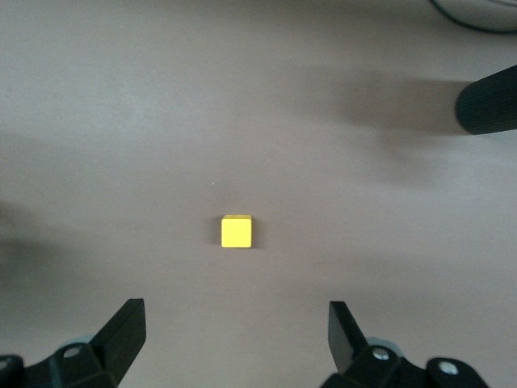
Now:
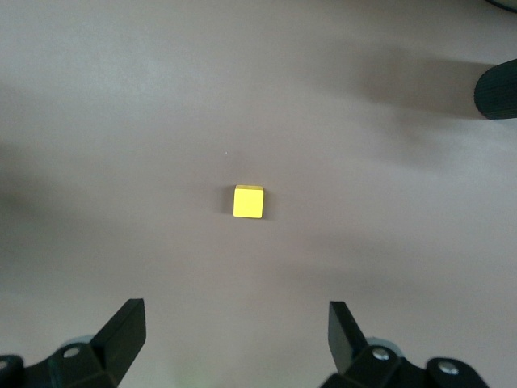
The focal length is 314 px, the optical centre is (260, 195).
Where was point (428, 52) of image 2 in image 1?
[405, 73]
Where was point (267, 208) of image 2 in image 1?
[257, 236]
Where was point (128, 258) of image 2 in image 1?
[119, 295]
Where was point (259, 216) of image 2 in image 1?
[248, 245]
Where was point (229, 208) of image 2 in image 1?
[217, 238]
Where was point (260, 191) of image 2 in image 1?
[248, 221]
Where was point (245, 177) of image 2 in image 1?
[233, 206]
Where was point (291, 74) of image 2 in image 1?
[271, 103]
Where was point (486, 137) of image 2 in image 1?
[473, 152]
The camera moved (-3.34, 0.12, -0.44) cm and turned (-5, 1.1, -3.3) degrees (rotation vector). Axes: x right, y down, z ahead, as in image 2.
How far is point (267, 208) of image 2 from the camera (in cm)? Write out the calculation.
Match in image 1: (257, 236)
Lens distortion: small
Corrected for the turn = (257, 236) rotated by (5, -1.1, 3.3) degrees = (249, 208)
Disparity in x = 249 - 267 = -18 px
Pixels from centre = 249 - 260 = -11 px
Depth = (focal length * move right - pixels from centre * move ahead) / disparity = (314 * (-3.34) - (-11) * (-0.44)) / (-18) = (-1048.76 - 4.84) / (-18) = -1053.6 / (-18) = 58.5 cm
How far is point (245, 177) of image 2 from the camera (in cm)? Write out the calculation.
Match in image 1: (233, 206)
Lens distortion: small
Corrected for the turn = (233, 206) rotated by (5, -1.1, 3.3) degrees = (227, 177)
Disparity in x = 227 - 245 = -18 px
Pixels from centre = 227 - 260 = -33 px
Depth = (focal length * move right - pixels from centre * move ahead) / disparity = (314 * (-3.34) - (-33) * (-0.44)) / (-18) = (-1048.76 - 14.52) / (-18) = -1063.28 / (-18) = 59.1 cm
